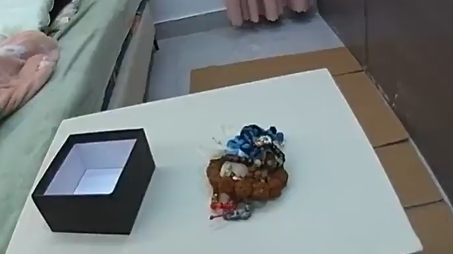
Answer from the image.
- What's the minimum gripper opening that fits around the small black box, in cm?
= 12.5
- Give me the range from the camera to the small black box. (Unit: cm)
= 40.2
